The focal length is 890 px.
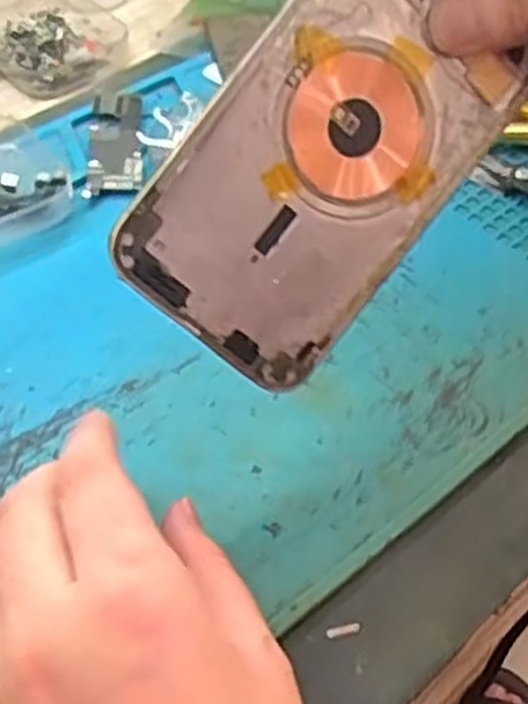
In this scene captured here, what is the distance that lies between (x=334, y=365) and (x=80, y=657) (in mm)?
167

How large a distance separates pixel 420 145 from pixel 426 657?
0.16 meters

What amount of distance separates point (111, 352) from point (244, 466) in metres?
0.07

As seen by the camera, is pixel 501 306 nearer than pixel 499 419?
No

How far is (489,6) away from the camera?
10.52 inches

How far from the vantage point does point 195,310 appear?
27.7 centimetres

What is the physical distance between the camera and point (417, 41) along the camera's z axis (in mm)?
281

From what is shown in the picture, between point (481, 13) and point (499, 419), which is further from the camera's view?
point (499, 419)

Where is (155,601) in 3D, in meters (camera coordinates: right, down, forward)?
(-0.025, 0.058, 0.201)

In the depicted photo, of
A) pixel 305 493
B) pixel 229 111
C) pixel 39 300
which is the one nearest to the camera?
pixel 229 111

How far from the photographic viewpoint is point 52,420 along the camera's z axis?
1.030 feet

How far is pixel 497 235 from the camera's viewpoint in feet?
1.27

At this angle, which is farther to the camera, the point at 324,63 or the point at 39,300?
the point at 39,300

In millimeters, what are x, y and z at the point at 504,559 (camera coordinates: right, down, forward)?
(79, 68, 286)

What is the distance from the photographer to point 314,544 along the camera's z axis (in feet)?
0.94

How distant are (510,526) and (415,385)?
6.3 cm

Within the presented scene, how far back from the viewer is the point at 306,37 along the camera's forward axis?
0.27 metres

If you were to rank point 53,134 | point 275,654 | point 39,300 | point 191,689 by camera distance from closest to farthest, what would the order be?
1. point 191,689
2. point 275,654
3. point 39,300
4. point 53,134

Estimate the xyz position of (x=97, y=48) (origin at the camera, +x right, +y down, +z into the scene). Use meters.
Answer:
(-0.085, -0.154, 0.467)

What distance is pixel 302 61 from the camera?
0.886 feet

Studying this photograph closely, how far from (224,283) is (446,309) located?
0.379ft

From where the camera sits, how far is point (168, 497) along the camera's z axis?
0.974ft

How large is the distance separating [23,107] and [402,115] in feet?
0.73
